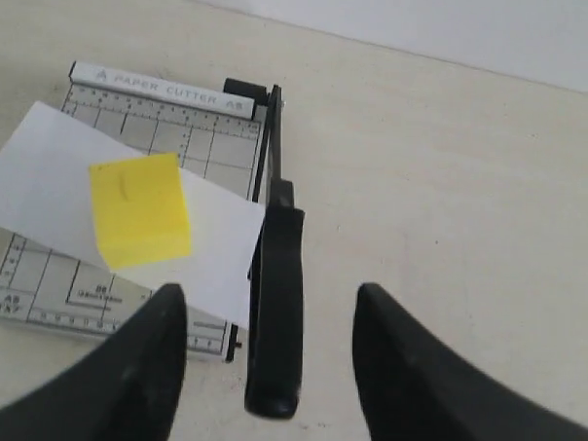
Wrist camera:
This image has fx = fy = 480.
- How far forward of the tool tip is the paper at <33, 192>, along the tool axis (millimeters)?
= 257
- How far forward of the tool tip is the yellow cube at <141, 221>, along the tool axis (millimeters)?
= 194
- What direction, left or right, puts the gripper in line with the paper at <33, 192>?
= left
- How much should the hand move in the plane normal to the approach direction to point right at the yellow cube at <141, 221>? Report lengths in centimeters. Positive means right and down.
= -8.7, 6.1
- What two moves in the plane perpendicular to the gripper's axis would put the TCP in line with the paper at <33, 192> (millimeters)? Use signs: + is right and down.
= -187, 64
